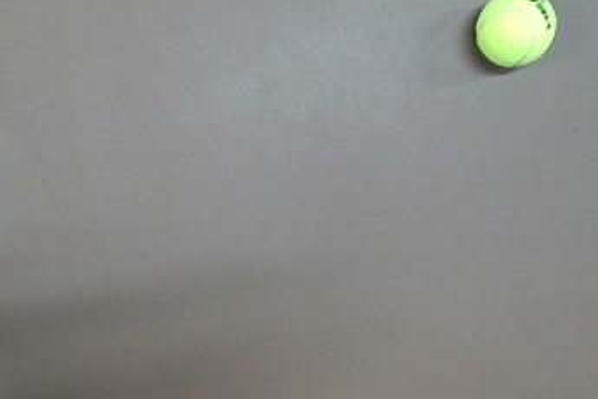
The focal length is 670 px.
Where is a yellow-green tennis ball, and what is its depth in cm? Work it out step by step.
Pixel: (515, 28)
Endpoints: (475, 27), (555, 27)
Size in pixels = 555 - 475 = 80 px
Physical size ≈ 6.5 cm
Depth = focal length * physical size / size in pixels = 670 * 6.5 / 80 = 54.4 cm
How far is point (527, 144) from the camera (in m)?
0.640
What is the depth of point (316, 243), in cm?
66.0
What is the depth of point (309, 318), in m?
0.673
